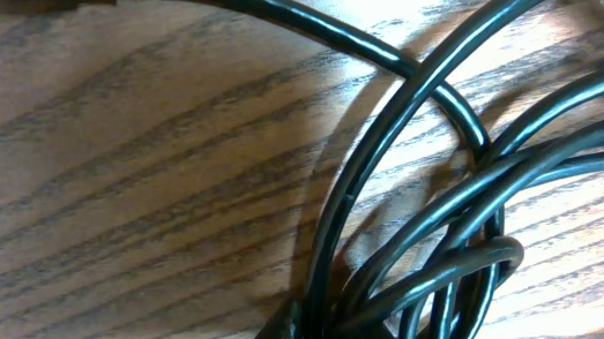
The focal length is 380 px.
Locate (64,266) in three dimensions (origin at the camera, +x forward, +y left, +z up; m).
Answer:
(0.090, 0.055, -0.023)

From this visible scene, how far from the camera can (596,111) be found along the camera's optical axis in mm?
88

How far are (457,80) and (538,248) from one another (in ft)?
0.171

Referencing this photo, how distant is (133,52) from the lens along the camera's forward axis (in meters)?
0.080

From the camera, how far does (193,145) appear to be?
3.35 inches

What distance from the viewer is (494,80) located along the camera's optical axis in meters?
0.085

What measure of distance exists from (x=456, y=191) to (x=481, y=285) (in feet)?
0.091

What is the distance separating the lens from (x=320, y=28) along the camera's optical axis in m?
0.078

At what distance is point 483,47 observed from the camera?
0.273 feet

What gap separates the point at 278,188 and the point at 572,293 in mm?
90

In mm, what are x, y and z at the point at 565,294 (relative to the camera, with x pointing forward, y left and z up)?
(101, -76, -36)

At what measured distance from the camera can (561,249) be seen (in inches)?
3.82

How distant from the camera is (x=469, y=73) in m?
0.084

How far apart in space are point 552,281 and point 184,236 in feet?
0.328

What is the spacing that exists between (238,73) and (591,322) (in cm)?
12.2

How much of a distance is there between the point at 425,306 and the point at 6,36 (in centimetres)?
11.2

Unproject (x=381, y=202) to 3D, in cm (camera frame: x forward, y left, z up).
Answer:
(9.1, -2.0, -0.8)

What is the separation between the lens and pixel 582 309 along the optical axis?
10.2cm
